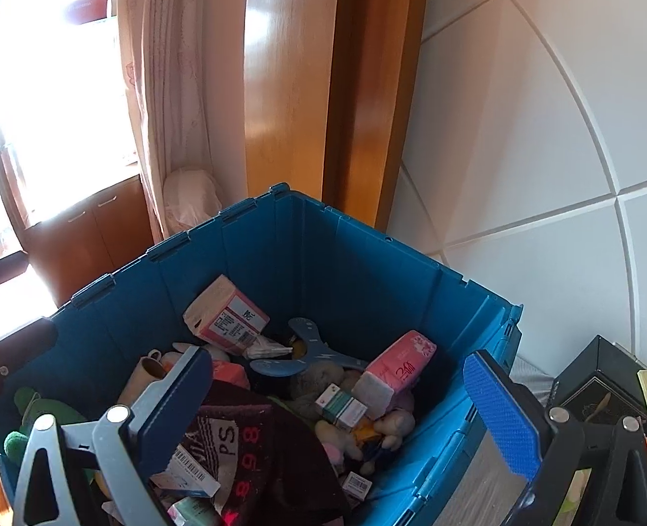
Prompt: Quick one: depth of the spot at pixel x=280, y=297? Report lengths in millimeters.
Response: 567

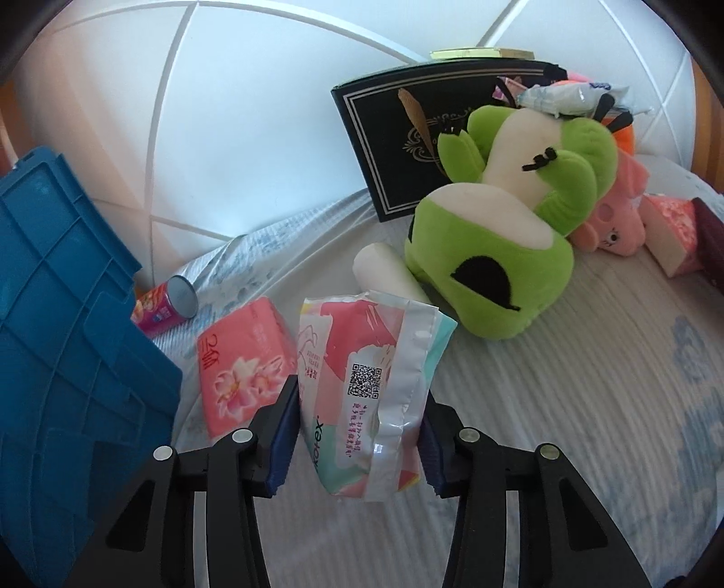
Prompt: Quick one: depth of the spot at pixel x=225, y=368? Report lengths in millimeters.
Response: 205

